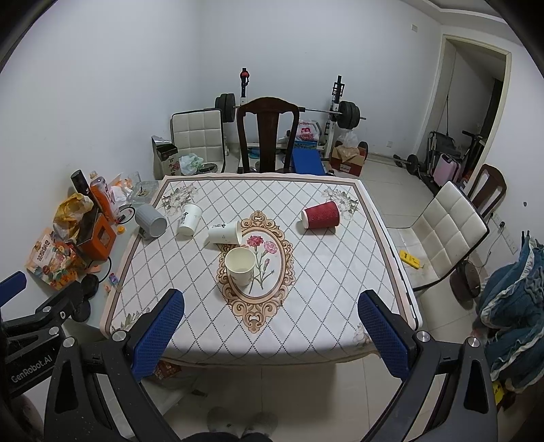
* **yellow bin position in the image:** No yellow bin in view
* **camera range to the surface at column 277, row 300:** 52.6 centimeters
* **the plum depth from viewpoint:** Not in the image
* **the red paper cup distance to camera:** 65.2 centimeters
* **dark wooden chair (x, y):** column 268, row 136
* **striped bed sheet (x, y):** Not visible
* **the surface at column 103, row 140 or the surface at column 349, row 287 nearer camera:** The surface at column 349, row 287
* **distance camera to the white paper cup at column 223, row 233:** 59.8 centimeters
